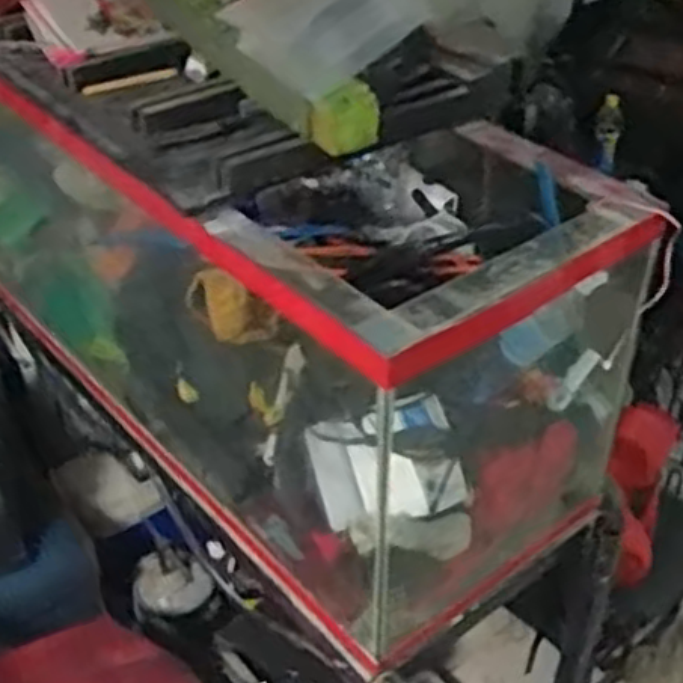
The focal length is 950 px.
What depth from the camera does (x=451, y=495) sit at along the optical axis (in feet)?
3.836

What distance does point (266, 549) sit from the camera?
4.559 ft

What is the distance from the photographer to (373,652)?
1.234 meters

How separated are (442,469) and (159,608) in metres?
1.348

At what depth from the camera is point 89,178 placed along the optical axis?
4.774 ft

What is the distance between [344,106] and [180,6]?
0.575 meters

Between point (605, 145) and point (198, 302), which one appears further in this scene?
point (605, 145)

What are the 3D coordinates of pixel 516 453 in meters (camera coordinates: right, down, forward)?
(0.245, 0.156, 1.312)

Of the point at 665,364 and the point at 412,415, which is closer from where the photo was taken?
the point at 412,415

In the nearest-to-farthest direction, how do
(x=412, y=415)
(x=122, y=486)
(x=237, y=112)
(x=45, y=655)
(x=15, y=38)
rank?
(x=412, y=415)
(x=237, y=112)
(x=15, y=38)
(x=45, y=655)
(x=122, y=486)

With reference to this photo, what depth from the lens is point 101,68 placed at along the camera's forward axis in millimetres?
1571

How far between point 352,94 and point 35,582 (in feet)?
4.370

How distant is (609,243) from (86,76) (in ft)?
2.965

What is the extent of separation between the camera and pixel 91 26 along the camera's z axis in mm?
1595

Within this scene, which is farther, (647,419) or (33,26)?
(647,419)

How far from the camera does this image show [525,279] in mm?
1075

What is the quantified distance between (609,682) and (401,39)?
1722mm

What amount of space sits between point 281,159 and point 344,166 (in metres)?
0.206

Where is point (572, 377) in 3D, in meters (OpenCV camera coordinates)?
(0.306, 0.048, 1.242)

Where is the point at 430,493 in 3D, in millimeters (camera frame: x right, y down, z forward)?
(108, 185, 1144)

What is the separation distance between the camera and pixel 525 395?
4.117 ft

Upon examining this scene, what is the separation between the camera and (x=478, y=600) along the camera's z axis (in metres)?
1.340

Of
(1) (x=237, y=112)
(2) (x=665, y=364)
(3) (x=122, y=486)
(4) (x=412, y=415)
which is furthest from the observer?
(2) (x=665, y=364)
